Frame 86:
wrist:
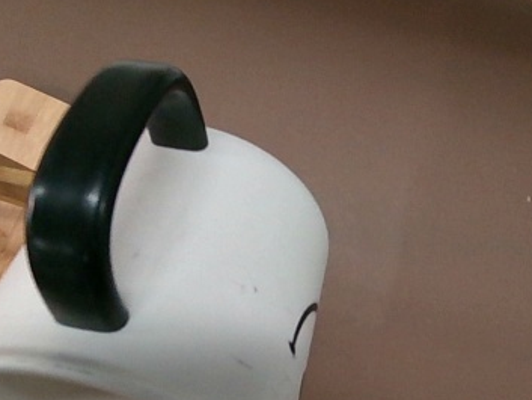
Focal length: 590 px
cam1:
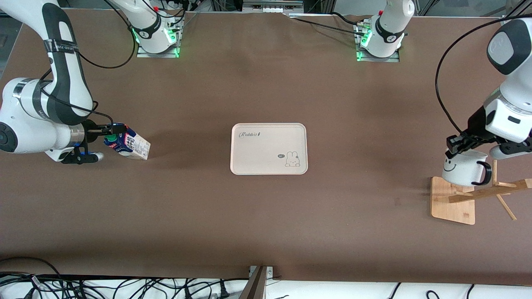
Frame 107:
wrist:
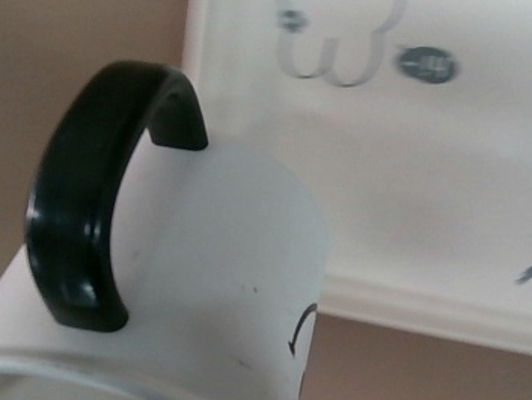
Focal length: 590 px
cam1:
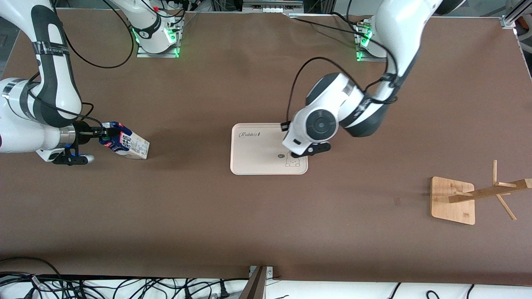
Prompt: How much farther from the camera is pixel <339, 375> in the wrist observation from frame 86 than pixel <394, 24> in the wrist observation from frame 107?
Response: 0.230 m

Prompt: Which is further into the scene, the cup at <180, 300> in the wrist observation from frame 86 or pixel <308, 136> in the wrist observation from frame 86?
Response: pixel <308, 136> in the wrist observation from frame 86

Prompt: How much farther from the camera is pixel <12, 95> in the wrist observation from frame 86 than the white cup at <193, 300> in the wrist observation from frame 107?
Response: 0.385 m

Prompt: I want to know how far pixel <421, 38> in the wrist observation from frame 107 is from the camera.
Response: 0.257 m

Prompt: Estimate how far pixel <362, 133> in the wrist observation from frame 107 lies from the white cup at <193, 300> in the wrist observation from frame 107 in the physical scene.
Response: 0.170 m

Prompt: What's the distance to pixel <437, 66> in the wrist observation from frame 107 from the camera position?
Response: 0.262 m

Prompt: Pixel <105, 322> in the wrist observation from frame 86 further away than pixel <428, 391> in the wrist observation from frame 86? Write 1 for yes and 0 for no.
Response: 0

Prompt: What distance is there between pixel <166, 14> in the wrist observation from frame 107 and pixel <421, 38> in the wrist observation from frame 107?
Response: 0.113 m

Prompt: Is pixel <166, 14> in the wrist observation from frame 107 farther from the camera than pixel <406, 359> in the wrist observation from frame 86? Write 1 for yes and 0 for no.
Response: 0

